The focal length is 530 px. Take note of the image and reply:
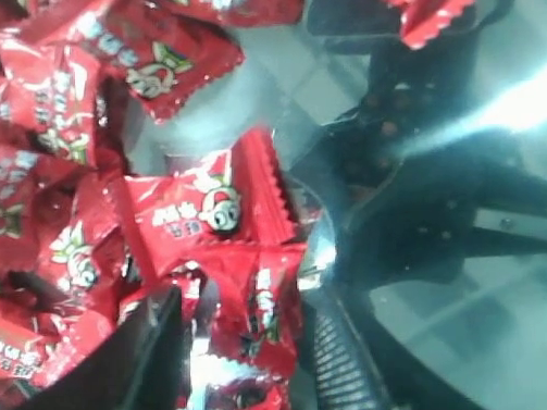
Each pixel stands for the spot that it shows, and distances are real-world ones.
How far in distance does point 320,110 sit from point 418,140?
0.077ft

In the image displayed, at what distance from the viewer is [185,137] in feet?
0.46

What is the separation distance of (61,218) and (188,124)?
1.60 inches

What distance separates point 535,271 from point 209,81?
8.8cm

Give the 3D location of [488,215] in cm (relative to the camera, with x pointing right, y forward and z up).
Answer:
(4.9, 12.6, -0.2)

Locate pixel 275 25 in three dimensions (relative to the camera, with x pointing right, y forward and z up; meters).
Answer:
(0.000, 0.117, 0.040)

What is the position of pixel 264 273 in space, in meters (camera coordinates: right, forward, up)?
(-0.002, 0.128, -0.016)

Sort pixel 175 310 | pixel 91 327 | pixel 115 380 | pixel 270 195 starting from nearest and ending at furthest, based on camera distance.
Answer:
1. pixel 115 380
2. pixel 175 310
3. pixel 270 195
4. pixel 91 327

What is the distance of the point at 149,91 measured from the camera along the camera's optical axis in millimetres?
118

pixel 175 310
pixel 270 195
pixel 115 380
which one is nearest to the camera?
pixel 115 380

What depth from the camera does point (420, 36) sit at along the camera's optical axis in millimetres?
103

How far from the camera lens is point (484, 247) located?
12.8cm

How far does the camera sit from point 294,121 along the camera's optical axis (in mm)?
130

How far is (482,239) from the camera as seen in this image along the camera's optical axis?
5.04 inches

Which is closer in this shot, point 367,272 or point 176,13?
point 176,13

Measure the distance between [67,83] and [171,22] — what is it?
0.098 feet

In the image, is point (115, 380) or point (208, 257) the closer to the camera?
point (115, 380)

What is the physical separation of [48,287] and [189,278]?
0.06 metres

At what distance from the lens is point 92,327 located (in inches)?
6.05

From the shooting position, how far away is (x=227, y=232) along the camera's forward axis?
0.13 meters

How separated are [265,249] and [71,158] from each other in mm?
54

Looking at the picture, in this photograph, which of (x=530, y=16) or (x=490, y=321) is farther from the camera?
(x=490, y=321)

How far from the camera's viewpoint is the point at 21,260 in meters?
0.14
